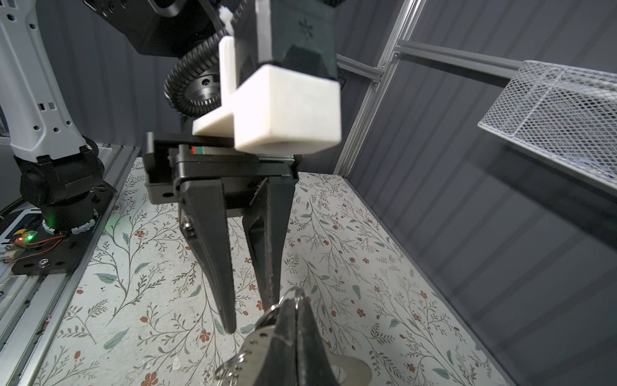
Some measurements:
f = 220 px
Q1. Before grasping the floral table cover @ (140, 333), what lateral and vertical alignment move is needed?
A) 0.219 m to the right; 0.222 m down B) 0.219 m to the right; 0.222 m up C) 0.219 m to the left; 0.222 m up D) 0.219 m to the left; 0.222 m down
A1. D

Q2. Tell me the distance from the viewpoint to the floral table cover.
A) 0.306 m B) 0.203 m
A2. A

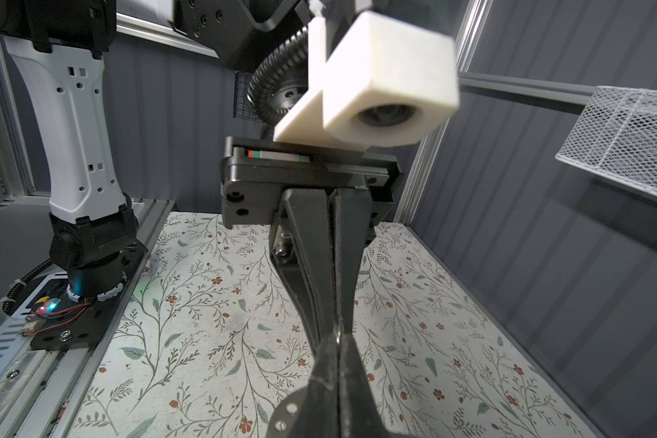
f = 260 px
Q3. Before grasping the floral table cover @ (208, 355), what lateral and vertical alignment move is needed?
A) 0.188 m to the right; 0.270 m down B) 0.188 m to the left; 0.270 m up C) 0.188 m to the right; 0.270 m up D) 0.188 m to the left; 0.270 m down
A3. D

Q4. Tell me the distance from the viewpoint to the floral table cover.
A) 0.187 m B) 0.759 m C) 1.531 m D) 0.377 m
A4. D

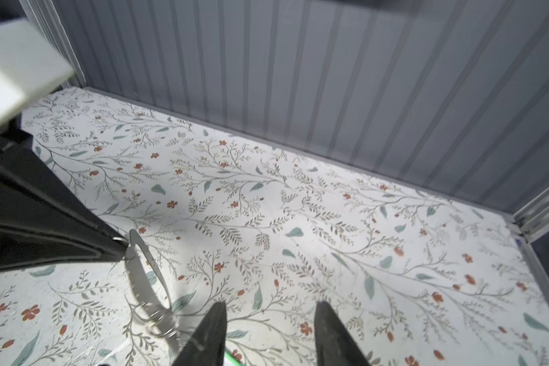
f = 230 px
Q5. Tell me the distance from the viewpoint to the floral table cover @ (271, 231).
A) 0.375 m B) 0.605 m
A5. A

